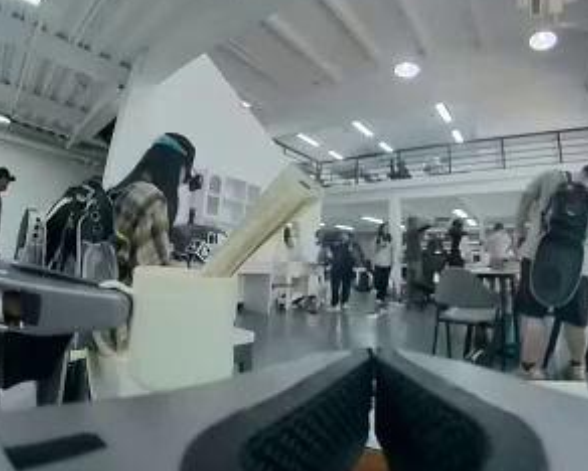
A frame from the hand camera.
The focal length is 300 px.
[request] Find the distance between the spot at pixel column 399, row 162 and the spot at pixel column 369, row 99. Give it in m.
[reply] 2.10
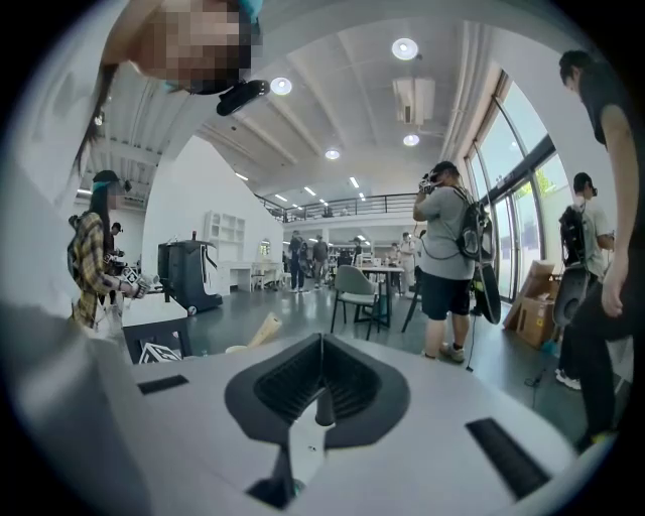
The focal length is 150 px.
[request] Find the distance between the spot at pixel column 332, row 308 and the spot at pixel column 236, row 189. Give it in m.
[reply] 3.85
